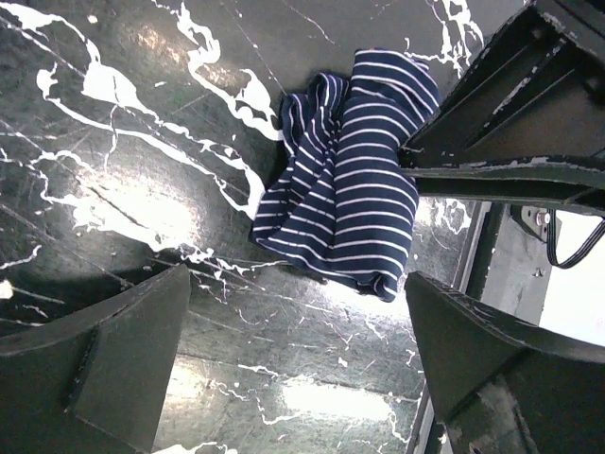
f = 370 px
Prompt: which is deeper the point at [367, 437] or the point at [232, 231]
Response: I'd go with the point at [367, 437].

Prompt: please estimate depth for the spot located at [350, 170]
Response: 6.6 inches.

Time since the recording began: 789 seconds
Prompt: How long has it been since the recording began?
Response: 789 seconds

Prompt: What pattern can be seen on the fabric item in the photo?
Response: The fabric has thin white stripes on a dark navy background.

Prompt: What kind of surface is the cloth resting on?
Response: A glossy, dark marble-look surface

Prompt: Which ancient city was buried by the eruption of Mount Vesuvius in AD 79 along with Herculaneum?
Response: Pompeii

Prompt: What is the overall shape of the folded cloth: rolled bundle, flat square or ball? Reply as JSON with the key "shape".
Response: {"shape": "rolled bundle"}

